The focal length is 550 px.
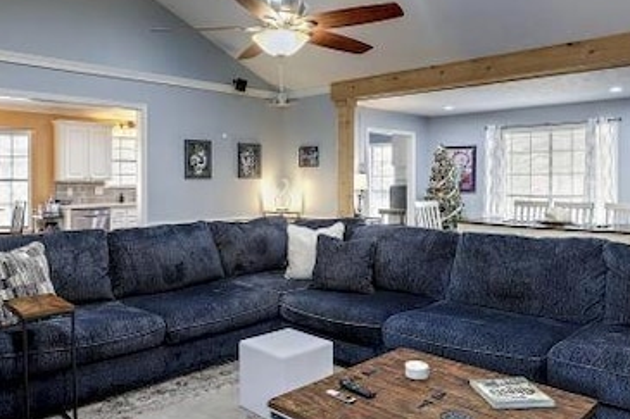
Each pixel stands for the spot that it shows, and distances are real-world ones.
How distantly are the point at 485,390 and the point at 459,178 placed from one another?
7071 millimetres

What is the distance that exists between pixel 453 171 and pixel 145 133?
4.75m

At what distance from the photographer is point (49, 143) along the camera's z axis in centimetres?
911

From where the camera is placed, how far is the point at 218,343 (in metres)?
3.83

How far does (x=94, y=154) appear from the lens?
9.41 m

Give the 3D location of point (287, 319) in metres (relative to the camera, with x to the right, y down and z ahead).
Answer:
(-0.21, 0.82, 4.08)

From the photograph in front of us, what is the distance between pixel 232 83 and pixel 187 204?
5.37ft

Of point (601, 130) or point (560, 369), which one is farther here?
point (601, 130)

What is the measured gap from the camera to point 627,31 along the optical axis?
454cm

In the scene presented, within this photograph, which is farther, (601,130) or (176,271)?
(601,130)

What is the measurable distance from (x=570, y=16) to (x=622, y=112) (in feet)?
12.2

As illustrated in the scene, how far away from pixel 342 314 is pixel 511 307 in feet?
3.53

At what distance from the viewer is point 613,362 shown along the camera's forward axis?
260cm

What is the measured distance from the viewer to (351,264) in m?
4.11

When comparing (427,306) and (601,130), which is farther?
(601,130)

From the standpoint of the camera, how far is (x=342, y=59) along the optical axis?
625cm

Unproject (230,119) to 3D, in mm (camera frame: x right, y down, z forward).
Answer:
(-1074, -1136, 6870)

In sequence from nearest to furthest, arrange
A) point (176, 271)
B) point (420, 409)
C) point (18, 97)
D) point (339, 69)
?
point (420, 409) < point (176, 271) < point (18, 97) < point (339, 69)

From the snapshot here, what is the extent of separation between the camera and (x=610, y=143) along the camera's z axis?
7722mm

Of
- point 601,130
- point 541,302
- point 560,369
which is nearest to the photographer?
point 560,369

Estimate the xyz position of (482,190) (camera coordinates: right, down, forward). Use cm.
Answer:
(272, -31, 896)

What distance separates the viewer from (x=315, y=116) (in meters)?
7.13

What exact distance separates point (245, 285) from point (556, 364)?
7.58 feet
